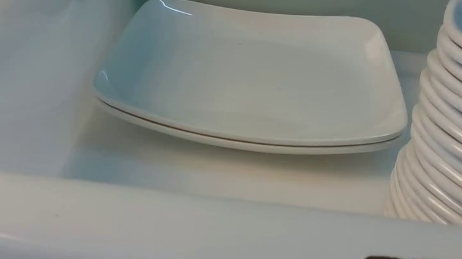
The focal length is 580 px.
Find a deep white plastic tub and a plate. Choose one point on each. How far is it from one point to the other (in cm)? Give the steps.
Deep white plastic tub: at (85, 242), depth: about 14.2 cm
Plate: at (228, 74), depth: about 48.2 cm
Gap in the image plane: about 10.2 cm
Depth gap = 48.2 - 14.2 = 34.0 cm
Distance = sqrt(gap in the image plane^2 + depth gap^2) = sqrt(10.2^2 + 34.0^2) = 35.5 cm
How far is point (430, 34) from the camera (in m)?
0.57
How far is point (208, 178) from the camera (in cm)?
38.5
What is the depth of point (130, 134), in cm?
41.8
